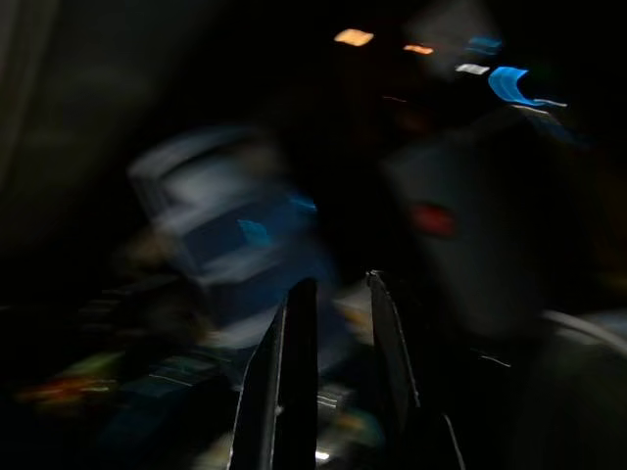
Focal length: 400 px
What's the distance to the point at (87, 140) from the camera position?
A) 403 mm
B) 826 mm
B
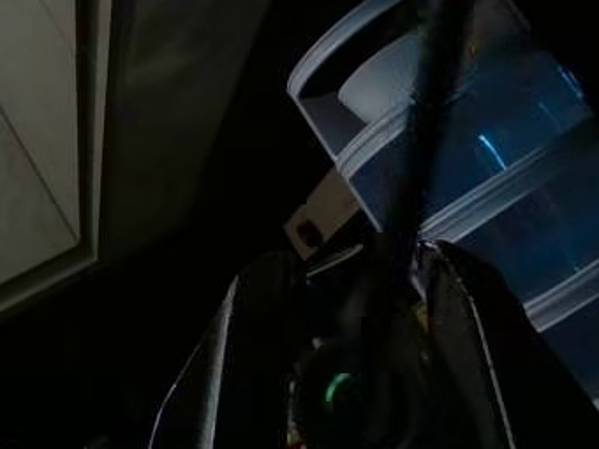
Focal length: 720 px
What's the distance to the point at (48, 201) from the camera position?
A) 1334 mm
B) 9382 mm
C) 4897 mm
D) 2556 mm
A
